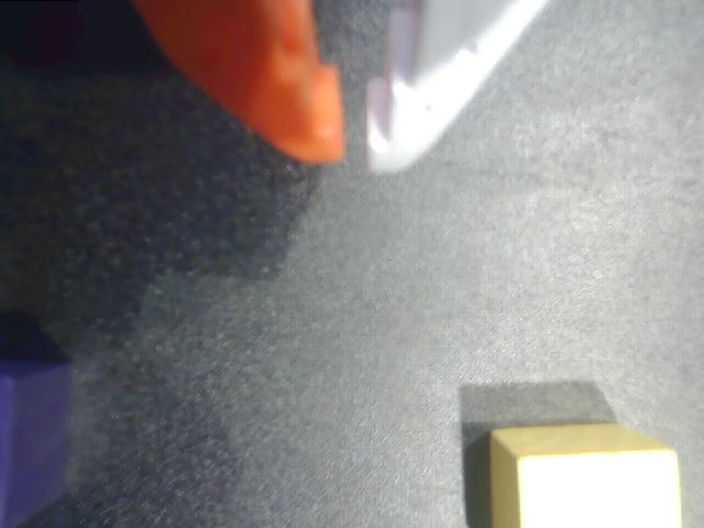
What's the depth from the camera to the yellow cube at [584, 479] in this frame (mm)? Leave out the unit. 99
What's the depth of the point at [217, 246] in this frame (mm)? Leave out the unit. 115
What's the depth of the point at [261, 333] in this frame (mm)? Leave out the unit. 116
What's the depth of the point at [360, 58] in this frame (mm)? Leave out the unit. 112
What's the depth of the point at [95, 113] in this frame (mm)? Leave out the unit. 113
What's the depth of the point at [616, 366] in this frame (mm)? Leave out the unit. 118
